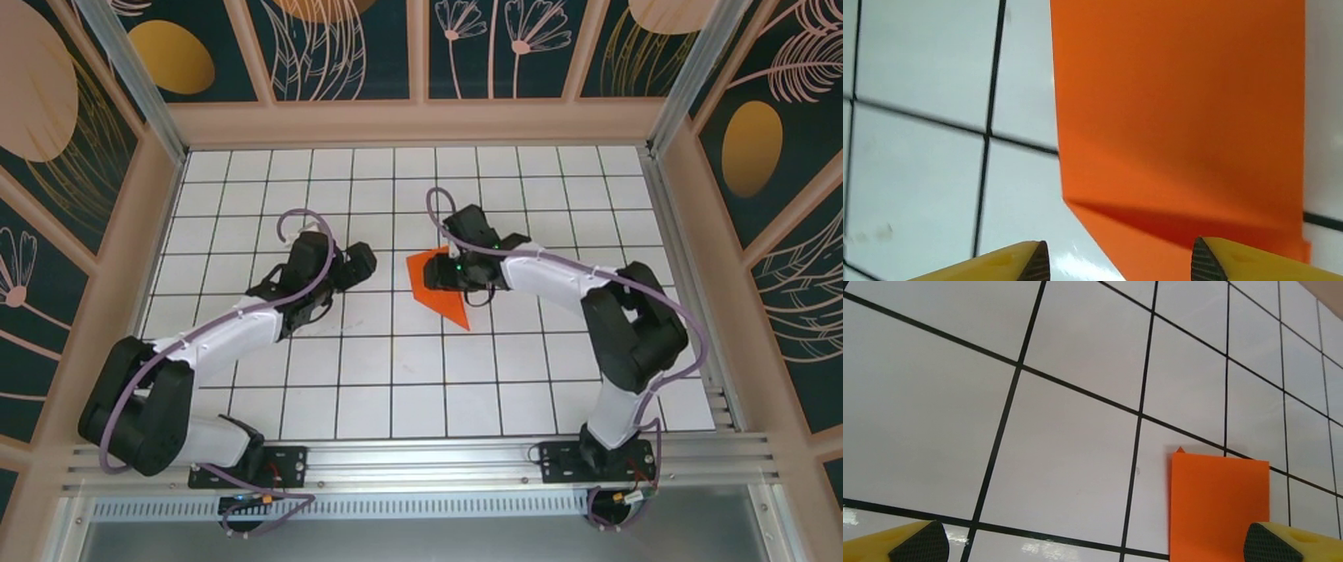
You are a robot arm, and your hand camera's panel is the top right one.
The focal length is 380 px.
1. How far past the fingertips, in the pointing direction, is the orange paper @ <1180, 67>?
Approx. 4.8 centimeters.
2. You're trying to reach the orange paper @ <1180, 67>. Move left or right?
Right.
